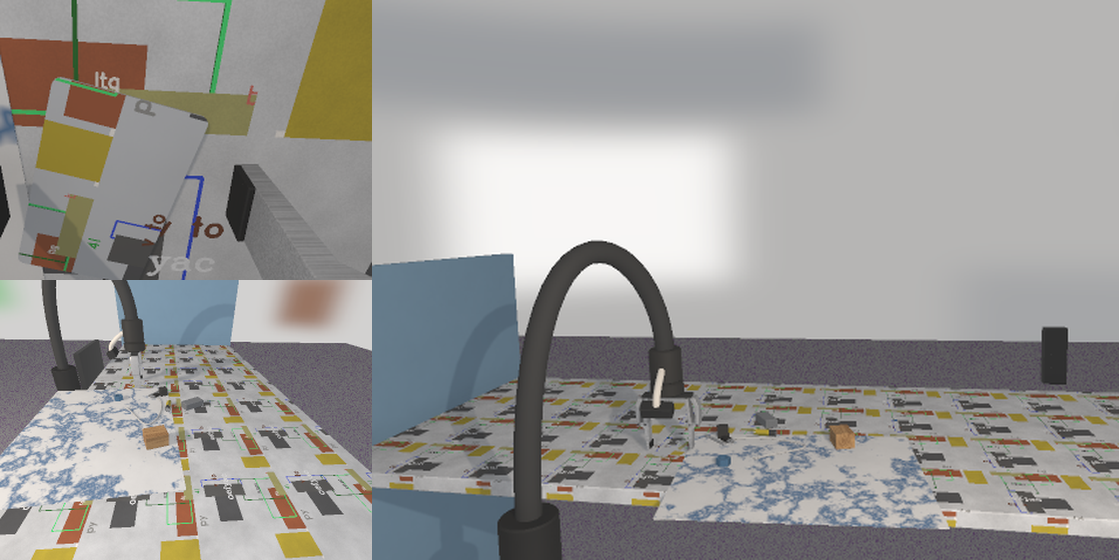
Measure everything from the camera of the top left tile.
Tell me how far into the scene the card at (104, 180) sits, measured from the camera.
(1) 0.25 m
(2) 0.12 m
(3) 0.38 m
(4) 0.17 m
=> 2
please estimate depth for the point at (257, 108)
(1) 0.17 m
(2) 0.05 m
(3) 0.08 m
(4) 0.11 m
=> 4
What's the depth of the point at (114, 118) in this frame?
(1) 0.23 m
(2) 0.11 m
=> 2
